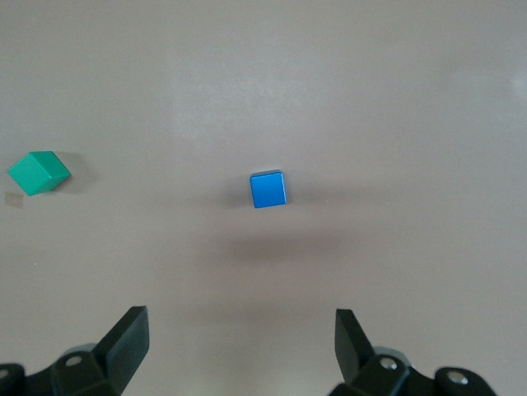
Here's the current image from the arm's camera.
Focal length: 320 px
<question>narrower than 10 centimeters, the blue cube located at (268, 189)? Reply YES or NO.</question>
<answer>YES</answer>
